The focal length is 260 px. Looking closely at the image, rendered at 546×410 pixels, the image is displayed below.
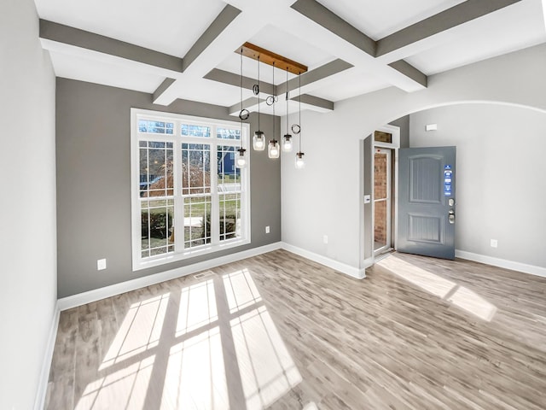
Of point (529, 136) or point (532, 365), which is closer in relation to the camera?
point (532, 365)

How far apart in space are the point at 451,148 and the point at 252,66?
3869mm

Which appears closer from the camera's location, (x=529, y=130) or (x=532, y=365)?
(x=532, y=365)

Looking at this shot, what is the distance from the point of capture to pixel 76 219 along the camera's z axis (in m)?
3.12

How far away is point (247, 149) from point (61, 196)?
9.18ft

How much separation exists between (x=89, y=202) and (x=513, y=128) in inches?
248

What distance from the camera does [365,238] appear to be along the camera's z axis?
4.25 metres

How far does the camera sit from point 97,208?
3283mm

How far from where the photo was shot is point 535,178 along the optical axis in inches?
155

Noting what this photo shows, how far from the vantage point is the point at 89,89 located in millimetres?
3143

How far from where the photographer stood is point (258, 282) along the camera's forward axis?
381 centimetres

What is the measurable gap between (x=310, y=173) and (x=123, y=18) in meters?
3.41

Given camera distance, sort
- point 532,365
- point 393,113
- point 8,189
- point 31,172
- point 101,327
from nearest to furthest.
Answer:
1. point 8,189
2. point 31,172
3. point 532,365
4. point 101,327
5. point 393,113

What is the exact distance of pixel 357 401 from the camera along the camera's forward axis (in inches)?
71.7

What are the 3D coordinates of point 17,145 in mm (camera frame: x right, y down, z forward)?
(-1401, -325, 1418)

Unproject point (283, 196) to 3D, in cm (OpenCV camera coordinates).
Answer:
(22, -17, 533)

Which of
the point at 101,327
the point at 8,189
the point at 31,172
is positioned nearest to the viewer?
the point at 8,189

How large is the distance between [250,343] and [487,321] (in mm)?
2538

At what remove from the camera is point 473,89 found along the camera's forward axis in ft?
8.89

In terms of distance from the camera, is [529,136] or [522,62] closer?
[522,62]

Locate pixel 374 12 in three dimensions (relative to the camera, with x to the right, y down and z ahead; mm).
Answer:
(735, -1386, 1864)

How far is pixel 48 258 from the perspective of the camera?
2381 millimetres

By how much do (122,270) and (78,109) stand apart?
2085 mm
